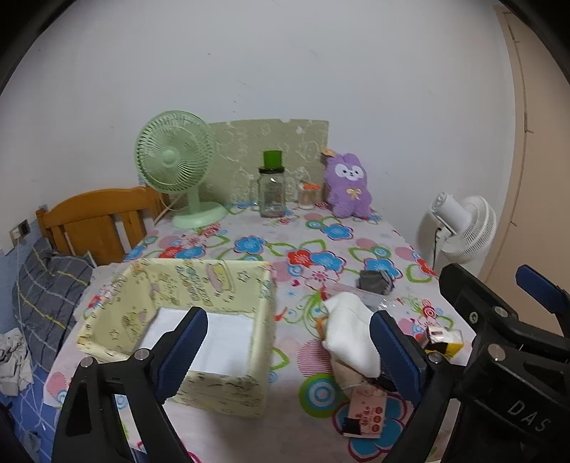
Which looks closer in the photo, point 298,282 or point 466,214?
point 298,282

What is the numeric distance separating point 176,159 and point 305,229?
364 millimetres

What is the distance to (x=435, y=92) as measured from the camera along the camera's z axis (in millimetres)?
536

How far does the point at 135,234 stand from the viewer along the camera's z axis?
0.729 meters

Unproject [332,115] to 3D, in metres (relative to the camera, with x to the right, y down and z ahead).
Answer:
(0.146, -0.433, 0.608)

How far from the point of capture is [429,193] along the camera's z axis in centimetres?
75.7

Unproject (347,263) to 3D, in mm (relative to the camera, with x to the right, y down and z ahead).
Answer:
(120, 29, 428)

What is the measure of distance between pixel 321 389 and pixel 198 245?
41.4 cm

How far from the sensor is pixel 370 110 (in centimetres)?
59.7

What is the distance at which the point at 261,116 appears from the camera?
600 millimetres

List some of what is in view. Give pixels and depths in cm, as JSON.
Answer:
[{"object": "yellow box", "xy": [177, 310], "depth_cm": 29.7}]

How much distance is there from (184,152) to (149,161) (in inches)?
3.86

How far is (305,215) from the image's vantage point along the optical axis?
639mm

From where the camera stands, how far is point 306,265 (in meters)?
0.423

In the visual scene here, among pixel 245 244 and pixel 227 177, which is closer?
pixel 245 244

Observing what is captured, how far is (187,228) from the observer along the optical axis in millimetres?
573

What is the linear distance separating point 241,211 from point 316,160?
302 millimetres

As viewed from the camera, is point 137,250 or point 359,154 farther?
point 359,154
